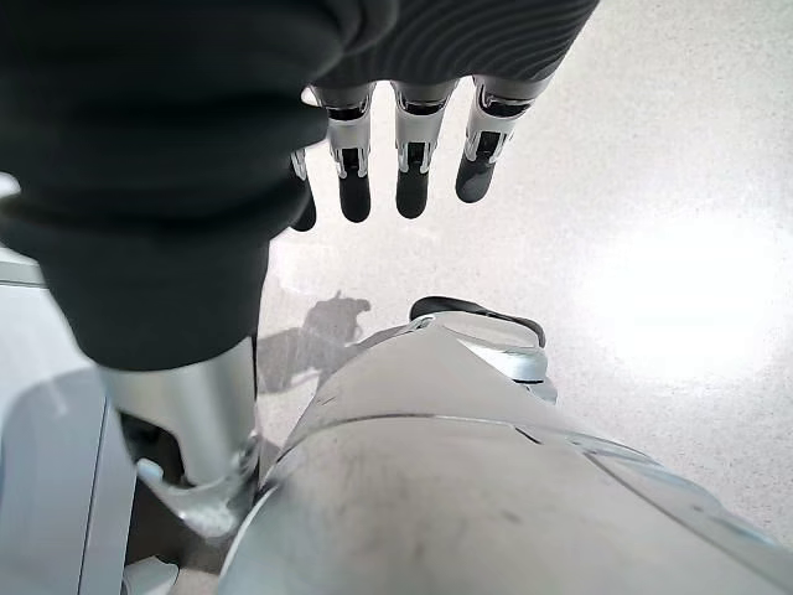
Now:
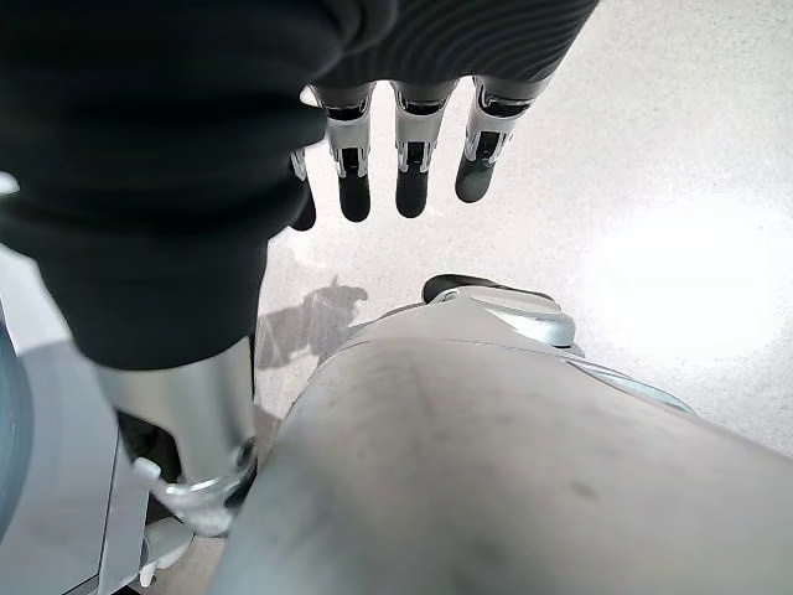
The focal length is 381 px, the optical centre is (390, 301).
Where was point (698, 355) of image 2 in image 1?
[689, 383]
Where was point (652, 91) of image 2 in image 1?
[632, 119]
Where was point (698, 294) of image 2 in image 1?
[686, 320]
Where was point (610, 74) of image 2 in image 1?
[590, 104]
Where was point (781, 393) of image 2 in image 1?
[775, 422]
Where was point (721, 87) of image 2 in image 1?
[701, 114]
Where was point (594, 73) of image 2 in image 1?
[574, 103]
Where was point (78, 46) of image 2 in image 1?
on the gripper
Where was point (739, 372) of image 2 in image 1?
[731, 400]
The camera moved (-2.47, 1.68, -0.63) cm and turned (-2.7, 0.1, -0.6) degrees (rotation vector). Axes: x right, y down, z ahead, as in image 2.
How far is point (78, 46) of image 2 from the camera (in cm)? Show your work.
Match in image 1: it moves with the camera, so can't triangulate
Depth ≈ 3.8 cm
